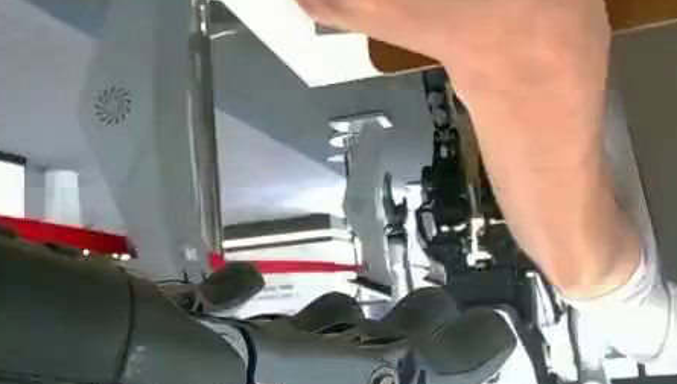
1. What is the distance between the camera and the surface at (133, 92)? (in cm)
150.5 centimetres.
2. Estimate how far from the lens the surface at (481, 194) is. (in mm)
2360 millimetres.
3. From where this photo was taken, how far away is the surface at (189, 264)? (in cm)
151.5 centimetres.
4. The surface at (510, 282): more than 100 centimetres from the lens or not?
Yes.
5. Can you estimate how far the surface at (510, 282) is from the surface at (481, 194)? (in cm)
35.3 centimetres.
